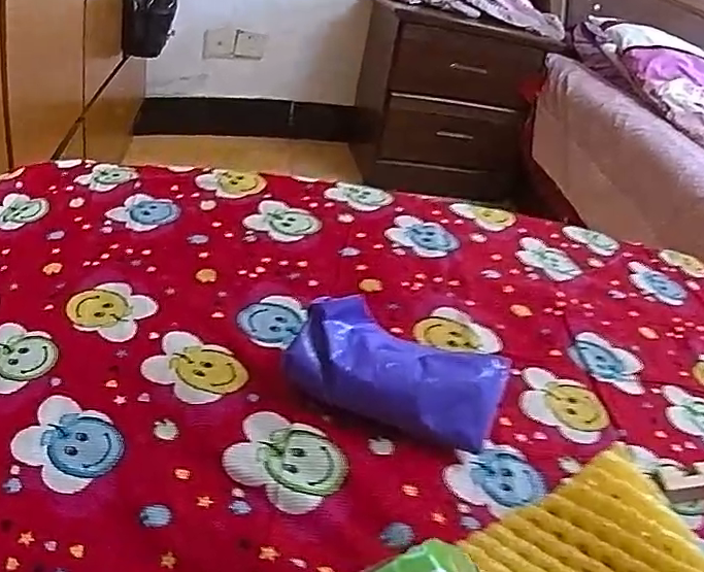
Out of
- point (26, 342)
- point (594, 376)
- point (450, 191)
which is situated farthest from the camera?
point (450, 191)

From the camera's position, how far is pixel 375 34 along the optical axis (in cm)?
166.5

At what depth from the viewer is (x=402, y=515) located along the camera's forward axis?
0.187 metres

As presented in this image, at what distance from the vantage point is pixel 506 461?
215 mm

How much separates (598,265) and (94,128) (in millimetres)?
1063

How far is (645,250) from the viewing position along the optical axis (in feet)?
1.281

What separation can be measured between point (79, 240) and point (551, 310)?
236 mm

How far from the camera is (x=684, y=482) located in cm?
20.6

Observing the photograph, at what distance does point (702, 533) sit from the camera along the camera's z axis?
0.645 ft

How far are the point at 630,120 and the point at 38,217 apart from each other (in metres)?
1.283

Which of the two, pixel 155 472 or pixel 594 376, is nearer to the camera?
pixel 155 472

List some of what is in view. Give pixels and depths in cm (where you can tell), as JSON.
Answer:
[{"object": "red flowered cloth", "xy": [37, 476], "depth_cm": 17.8}, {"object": "purple wrapper", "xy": [398, 373], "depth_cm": 21.2}, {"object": "yellow foam net", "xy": [614, 569]}]

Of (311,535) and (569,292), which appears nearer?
(311,535)

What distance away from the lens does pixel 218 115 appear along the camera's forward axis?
6.166 feet

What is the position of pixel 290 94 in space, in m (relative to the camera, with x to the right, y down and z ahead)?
(-0.190, -0.594, 1.883)

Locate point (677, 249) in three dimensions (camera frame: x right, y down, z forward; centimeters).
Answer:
(59.5, -9.2, 106.9)

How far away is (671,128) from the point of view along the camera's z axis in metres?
1.275

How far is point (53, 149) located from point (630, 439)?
2.927 ft
